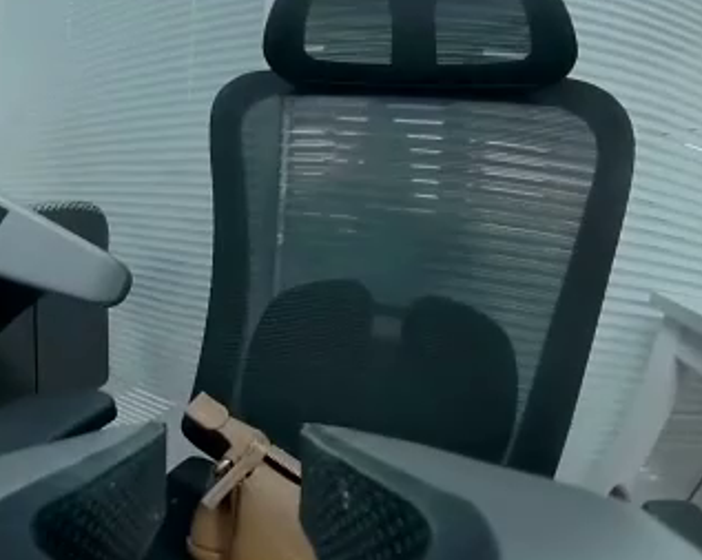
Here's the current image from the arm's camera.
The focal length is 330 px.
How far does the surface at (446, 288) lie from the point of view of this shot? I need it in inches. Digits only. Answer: 15.0
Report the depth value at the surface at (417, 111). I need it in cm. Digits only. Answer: 39.1
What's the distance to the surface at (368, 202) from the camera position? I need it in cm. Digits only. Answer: 39.5
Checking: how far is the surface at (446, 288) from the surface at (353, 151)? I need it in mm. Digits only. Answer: 191
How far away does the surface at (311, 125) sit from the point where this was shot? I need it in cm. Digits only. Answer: 40.6
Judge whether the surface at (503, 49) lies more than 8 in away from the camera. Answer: yes
